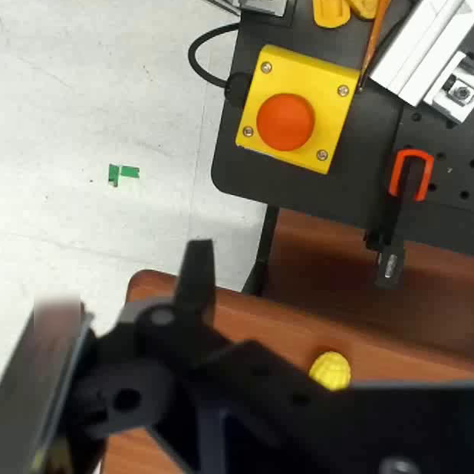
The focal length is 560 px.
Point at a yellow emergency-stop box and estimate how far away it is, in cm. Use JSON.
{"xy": [299, 109], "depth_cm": 43.7}
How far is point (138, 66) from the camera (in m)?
1.201
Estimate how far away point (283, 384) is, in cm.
8.7
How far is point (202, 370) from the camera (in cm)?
9.3
